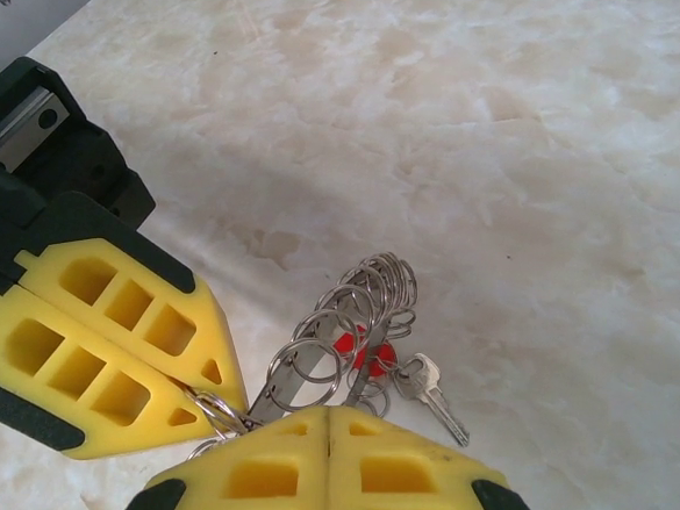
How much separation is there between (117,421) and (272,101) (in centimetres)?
35.0

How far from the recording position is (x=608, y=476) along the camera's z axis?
0.209 metres

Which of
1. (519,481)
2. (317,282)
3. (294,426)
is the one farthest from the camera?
(317,282)

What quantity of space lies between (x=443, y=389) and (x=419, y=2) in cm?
36.0

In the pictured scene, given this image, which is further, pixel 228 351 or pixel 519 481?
pixel 519 481

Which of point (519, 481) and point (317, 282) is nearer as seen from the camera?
point (519, 481)

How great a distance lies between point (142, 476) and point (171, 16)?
0.506 m

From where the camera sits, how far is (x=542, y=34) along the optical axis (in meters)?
0.367

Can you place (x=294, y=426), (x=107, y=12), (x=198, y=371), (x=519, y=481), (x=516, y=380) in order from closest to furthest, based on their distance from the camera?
(x=294, y=426) < (x=198, y=371) < (x=519, y=481) < (x=516, y=380) < (x=107, y=12)

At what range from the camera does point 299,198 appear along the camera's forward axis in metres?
0.341

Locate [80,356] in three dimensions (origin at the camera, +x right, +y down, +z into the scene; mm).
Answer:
(-61, 24, 105)

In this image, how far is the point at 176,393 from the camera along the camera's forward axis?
0.110m

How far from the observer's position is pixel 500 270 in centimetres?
27.4

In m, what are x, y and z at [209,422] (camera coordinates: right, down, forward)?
(-0.032, 0.041, 0.112)

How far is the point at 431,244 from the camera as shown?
29.4 centimetres

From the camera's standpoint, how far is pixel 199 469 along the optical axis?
0.066m

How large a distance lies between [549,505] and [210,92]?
419mm

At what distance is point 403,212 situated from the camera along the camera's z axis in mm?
312

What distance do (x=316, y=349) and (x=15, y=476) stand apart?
0.266m

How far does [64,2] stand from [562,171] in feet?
2.361

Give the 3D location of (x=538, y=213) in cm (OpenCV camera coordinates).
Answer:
(12.3, -2.6, 28.7)

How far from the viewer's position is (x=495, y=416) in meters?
0.233

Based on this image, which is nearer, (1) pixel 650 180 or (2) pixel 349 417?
(2) pixel 349 417
